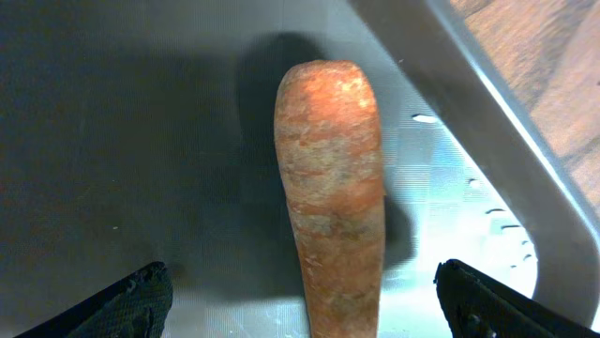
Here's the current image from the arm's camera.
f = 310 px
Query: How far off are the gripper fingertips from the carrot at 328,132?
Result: 50 millimetres.
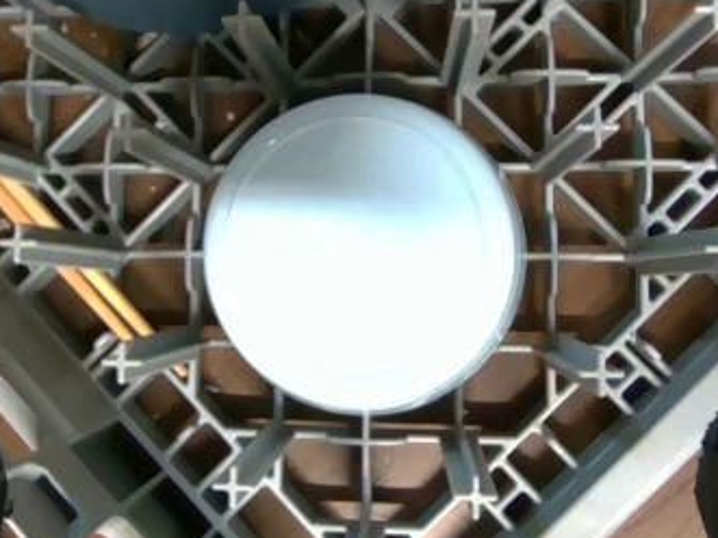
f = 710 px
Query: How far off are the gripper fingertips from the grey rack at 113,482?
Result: 203 millimetres.
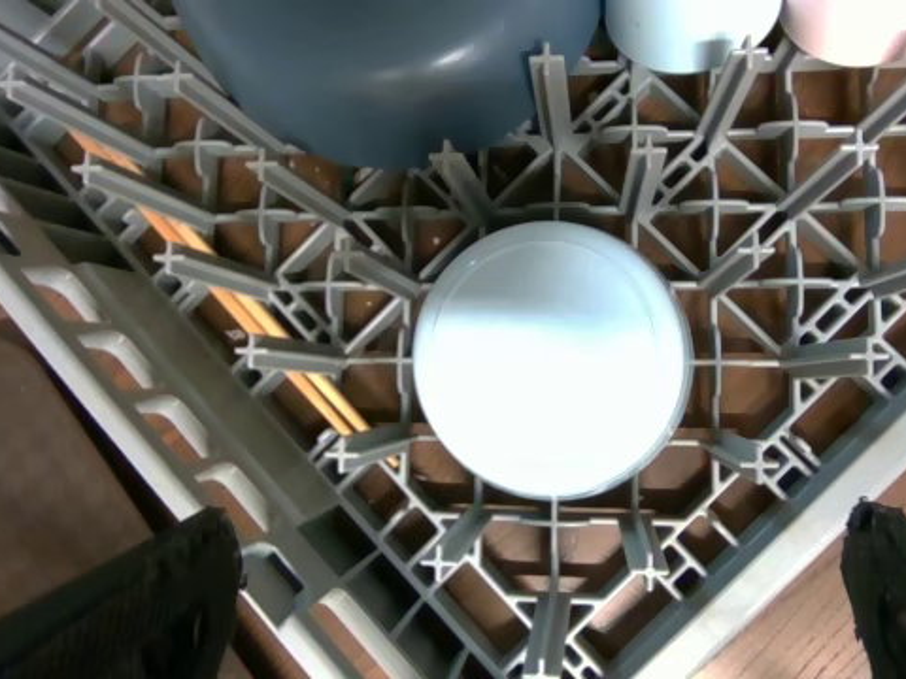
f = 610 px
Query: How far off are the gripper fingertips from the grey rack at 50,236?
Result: 310 millimetres.
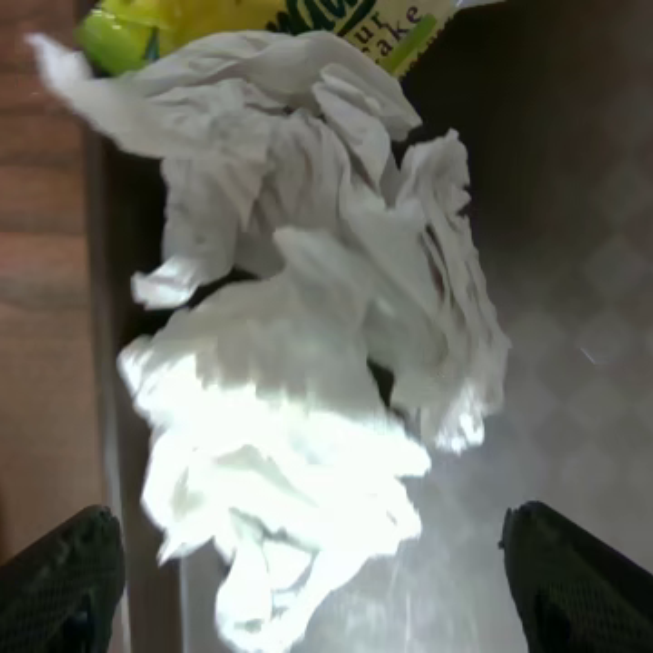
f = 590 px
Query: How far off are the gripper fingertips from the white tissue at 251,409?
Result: 28 millimetres.
